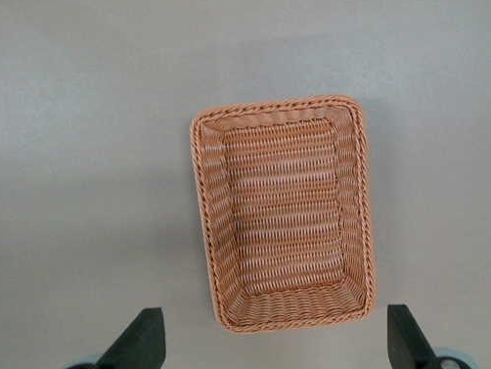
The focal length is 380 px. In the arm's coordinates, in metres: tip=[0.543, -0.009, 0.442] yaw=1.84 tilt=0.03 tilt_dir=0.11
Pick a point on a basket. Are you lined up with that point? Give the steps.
Basket: pixel (281, 165)
Where the gripper would land: (293, 172)
Gap right in the image ≈ -0.019 m
Gap up in the image ≈ 0.011 m
Image right, in the arm's axes = (cos(yaw), sin(yaw)) = (cos(1.84), sin(1.84)) = (-0.266, 0.964)
Image up, in the arm's axes = (-sin(yaw), cos(yaw)) = (-0.964, -0.266)
Move = gap right * image right + gap up * image up = -0.019 * (-0.266, 0.964) + 0.011 * (-0.964, -0.266) = (-0.006, -0.021) m
Goal = tip + move = (0.543, -0.009) + (-0.006, -0.021) = (0.537, -0.030) m
Distance to move = sqrt((-0.006)^2 + (-0.021)^2) = 0.022 m
Lined up (within 0.02 m)? 0.022 >= 0.02, so no
